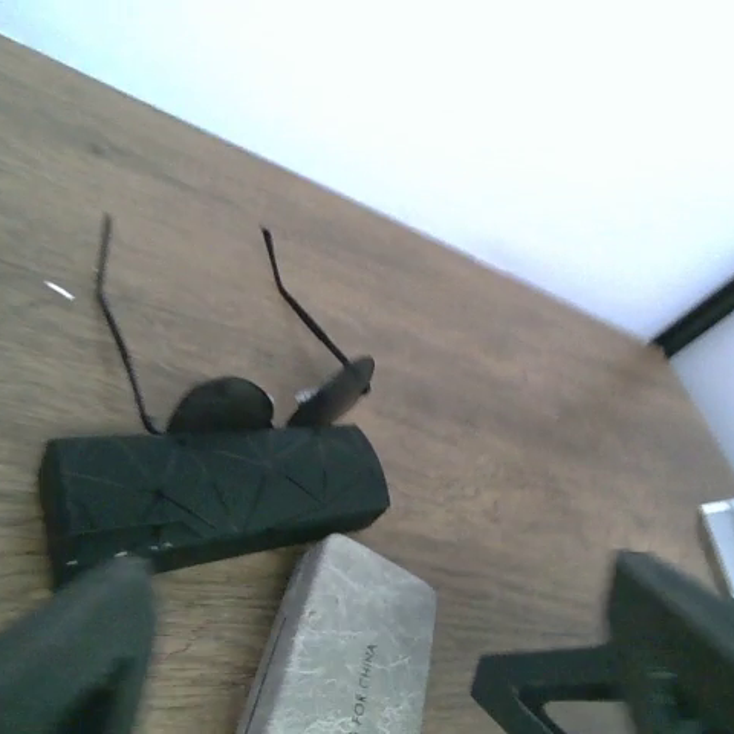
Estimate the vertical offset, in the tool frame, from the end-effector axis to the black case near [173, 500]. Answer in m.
0.080 down
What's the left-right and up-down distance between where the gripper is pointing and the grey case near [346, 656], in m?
0.014 to the left / 0.139 down
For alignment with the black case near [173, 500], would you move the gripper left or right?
left
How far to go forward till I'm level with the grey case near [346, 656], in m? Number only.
0.103
